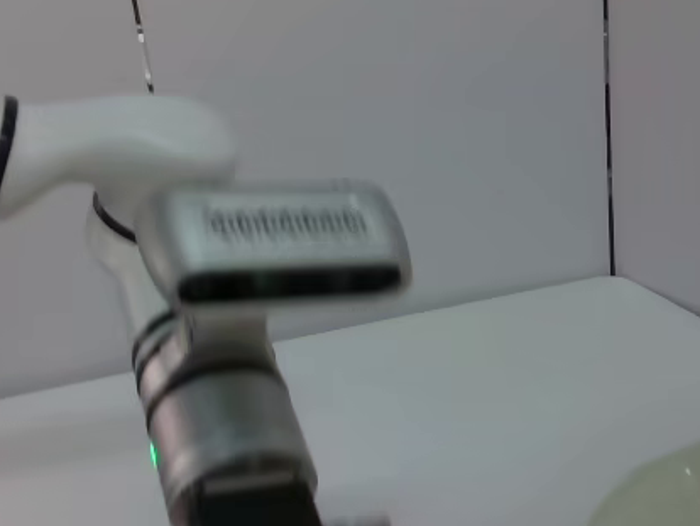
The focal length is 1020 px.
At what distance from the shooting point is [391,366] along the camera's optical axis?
838 mm

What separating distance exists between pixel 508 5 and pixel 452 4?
52mm

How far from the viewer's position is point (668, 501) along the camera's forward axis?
0.523 meters

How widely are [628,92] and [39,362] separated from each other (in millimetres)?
565

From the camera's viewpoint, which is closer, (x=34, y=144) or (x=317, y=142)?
(x=34, y=144)

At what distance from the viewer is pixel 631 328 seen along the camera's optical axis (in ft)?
2.828

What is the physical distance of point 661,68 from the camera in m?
0.863

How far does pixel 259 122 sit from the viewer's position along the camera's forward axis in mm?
881

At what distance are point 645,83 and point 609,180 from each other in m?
0.117

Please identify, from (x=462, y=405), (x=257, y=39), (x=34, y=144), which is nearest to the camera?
(x=34, y=144)

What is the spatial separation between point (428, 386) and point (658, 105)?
0.322 metres

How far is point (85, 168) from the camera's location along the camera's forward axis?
47.6 centimetres

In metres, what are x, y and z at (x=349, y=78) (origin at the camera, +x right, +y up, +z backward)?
(0.000, 0.159, -0.889)

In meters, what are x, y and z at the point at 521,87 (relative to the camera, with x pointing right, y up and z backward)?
(0.156, 0.160, -0.931)

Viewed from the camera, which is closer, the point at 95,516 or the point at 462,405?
the point at 95,516

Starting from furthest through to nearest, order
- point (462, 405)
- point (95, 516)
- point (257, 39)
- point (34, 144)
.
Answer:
1. point (257, 39)
2. point (462, 405)
3. point (95, 516)
4. point (34, 144)

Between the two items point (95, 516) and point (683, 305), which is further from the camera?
point (683, 305)

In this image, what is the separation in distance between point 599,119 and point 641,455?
0.403m

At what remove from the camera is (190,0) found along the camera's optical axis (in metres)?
0.839

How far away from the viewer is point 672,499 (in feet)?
1.721

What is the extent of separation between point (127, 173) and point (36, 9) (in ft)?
1.283

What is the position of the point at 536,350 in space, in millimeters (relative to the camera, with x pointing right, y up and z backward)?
(154, -73, -836)

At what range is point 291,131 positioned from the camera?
0.889 m
